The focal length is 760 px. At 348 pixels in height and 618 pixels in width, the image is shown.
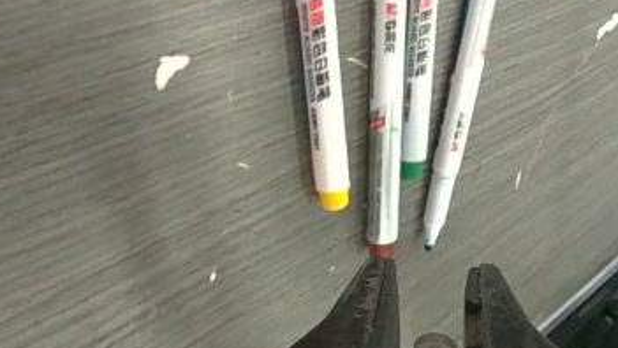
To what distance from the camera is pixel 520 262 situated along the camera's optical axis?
0.351 metres

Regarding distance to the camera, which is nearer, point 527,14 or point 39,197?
point 39,197

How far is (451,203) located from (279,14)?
12.0 centimetres

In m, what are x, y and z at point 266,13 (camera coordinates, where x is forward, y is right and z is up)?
(0.205, -0.010, 0.042)

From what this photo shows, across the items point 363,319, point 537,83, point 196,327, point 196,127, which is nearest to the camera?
point 363,319

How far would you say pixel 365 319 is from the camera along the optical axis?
106 millimetres

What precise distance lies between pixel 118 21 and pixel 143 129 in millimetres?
27

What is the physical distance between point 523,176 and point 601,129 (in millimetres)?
70

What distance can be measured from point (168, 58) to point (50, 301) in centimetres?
6.4

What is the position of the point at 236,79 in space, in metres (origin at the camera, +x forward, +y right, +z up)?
(0.206, -0.018, 0.025)

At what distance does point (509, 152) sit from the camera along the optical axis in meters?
0.313

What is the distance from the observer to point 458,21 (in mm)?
262

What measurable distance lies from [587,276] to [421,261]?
17.0 cm

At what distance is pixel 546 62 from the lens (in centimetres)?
31.1

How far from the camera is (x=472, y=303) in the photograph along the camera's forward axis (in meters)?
0.110

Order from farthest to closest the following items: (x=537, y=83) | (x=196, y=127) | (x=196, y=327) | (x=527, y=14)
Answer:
(x=537, y=83)
(x=527, y=14)
(x=196, y=327)
(x=196, y=127)

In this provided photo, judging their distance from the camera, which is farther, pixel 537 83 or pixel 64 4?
pixel 537 83

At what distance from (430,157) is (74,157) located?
13.2cm

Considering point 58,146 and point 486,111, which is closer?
point 58,146

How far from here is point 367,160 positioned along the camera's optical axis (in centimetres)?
25.1

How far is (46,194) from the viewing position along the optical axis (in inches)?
7.13

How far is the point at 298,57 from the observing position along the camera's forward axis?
0.217m

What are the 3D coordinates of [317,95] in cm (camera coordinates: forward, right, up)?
(21.6, 0.3, 2.2)
